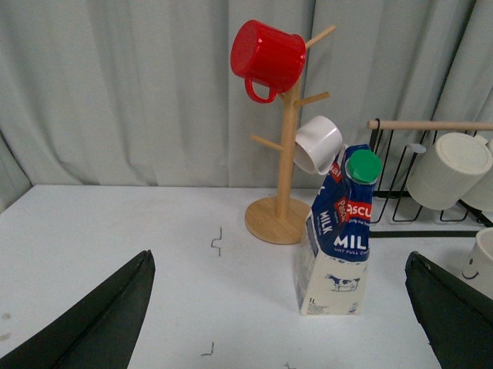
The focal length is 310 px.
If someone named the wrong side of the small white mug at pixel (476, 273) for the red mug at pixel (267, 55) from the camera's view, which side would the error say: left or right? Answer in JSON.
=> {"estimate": "right"}
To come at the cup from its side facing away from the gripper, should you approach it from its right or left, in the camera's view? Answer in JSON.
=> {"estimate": "right"}
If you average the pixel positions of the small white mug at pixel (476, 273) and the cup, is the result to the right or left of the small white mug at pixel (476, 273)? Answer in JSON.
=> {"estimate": "left"}
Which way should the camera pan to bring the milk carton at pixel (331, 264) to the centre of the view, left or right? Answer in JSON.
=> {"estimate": "right"}
